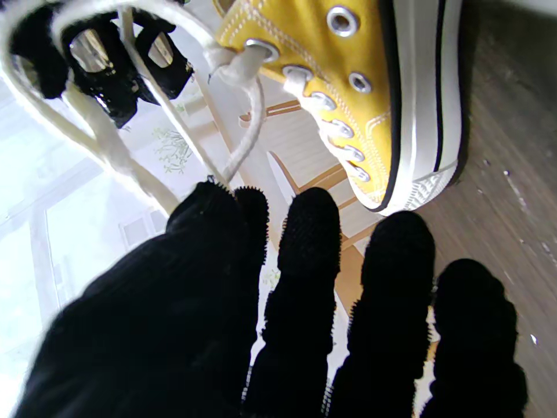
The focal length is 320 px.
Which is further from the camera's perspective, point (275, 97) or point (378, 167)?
point (275, 97)

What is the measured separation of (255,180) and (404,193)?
33.3cm

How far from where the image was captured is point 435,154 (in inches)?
5.32

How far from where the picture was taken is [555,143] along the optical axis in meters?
0.087

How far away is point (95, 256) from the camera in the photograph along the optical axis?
0.498 m

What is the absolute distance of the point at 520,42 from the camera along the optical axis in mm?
83

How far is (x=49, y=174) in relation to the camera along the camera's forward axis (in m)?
0.566

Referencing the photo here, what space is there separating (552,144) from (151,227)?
19.22 inches

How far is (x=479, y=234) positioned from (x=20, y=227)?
0.674 m

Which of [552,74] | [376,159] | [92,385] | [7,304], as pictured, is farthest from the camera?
[7,304]

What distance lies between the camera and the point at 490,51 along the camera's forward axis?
9.6 centimetres

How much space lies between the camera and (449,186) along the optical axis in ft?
0.582

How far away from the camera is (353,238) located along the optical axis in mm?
413

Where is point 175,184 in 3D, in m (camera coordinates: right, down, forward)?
(-0.162, -0.038, 0.505)

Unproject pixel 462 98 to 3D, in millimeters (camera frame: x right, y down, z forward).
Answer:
(72, -43, 124)

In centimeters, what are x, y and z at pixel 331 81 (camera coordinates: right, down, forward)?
(1.8, -4.2, 10.7)

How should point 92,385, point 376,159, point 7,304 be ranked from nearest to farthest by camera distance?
point 92,385 < point 376,159 < point 7,304

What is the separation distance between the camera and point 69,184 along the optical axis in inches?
21.64

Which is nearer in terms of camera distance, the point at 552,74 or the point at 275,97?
the point at 552,74

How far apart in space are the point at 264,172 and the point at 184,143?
150 mm

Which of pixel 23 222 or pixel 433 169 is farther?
pixel 23 222

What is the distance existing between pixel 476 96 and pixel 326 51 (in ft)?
0.197

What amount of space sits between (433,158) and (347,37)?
71 millimetres
